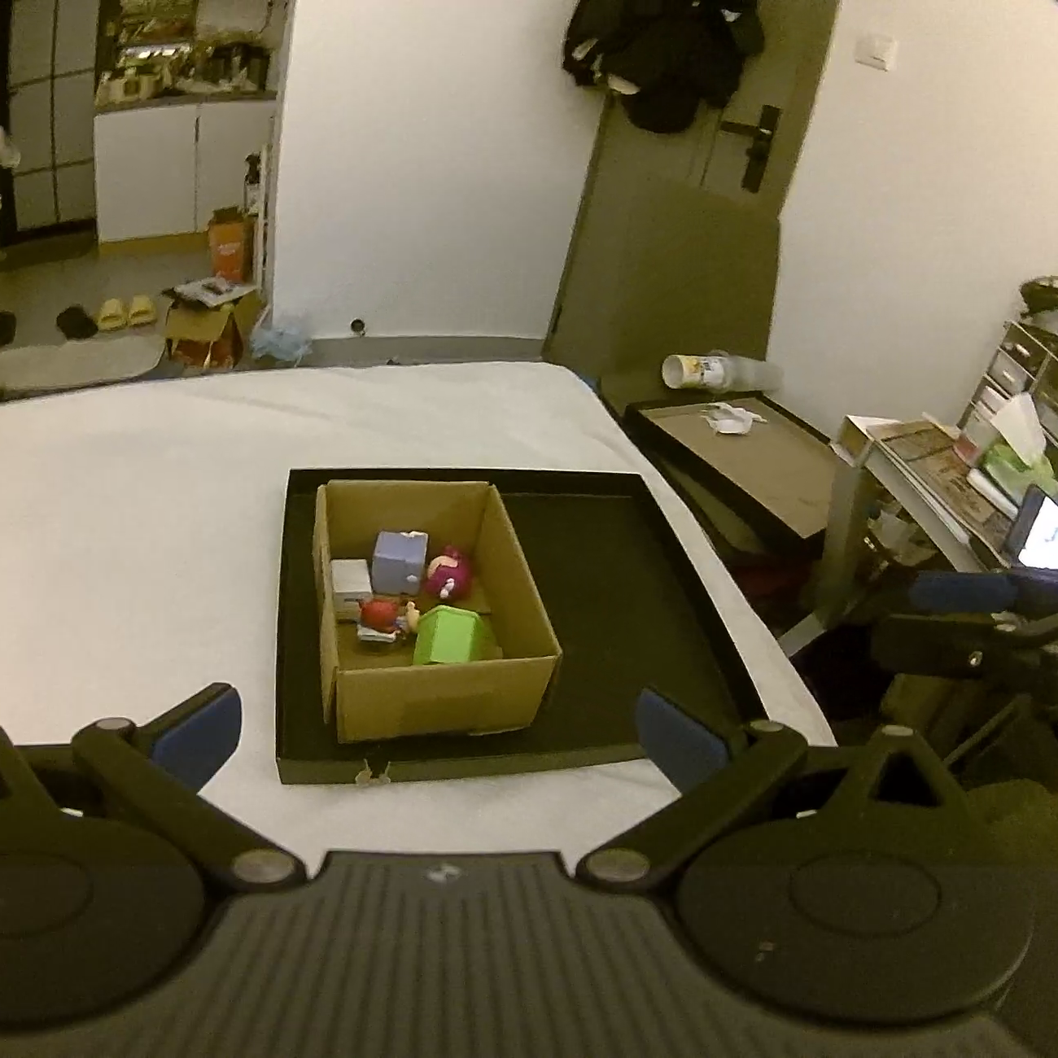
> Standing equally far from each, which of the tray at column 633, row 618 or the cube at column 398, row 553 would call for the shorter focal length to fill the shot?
the tray
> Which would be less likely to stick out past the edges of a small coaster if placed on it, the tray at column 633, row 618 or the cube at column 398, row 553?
the cube
